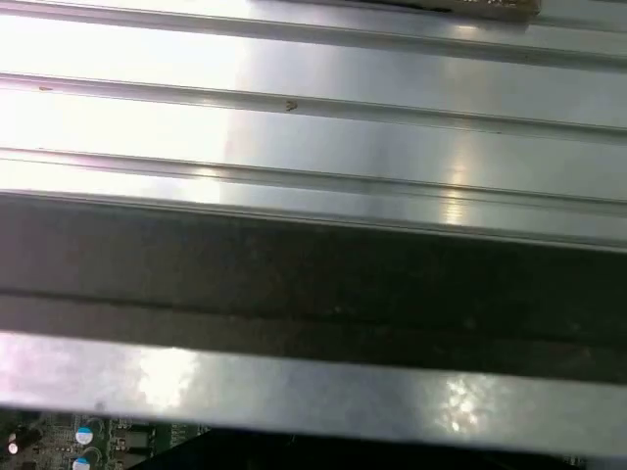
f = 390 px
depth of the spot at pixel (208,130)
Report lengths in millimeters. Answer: 212 mm
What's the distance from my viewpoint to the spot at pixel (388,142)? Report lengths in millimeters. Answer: 213 mm
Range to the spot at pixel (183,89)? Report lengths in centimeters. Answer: 21.1 cm
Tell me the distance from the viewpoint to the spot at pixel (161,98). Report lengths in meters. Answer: 0.211 m
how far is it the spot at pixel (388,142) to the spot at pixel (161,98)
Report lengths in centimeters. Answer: 12.7 cm
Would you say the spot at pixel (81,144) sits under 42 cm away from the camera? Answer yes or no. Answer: yes
